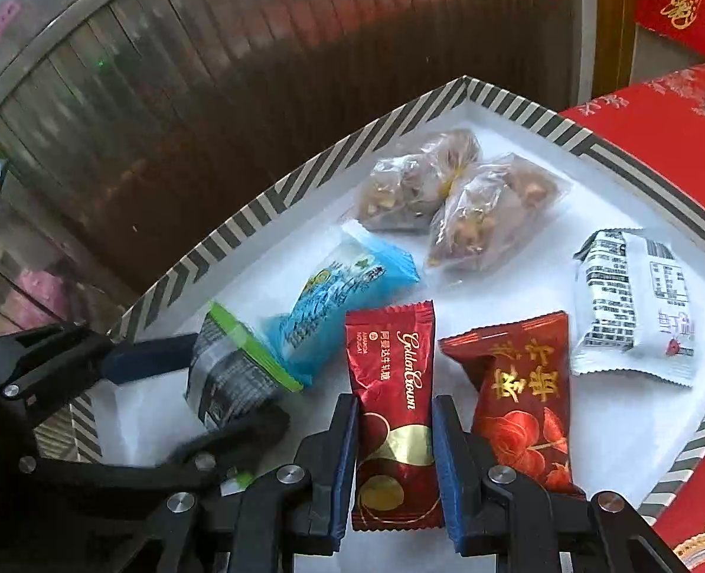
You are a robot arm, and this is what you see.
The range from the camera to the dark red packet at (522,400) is 103 mm.
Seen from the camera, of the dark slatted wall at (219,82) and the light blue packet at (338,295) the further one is the dark slatted wall.
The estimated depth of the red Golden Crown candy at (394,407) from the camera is 113 mm.
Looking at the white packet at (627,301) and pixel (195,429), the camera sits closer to the white packet at (627,301).
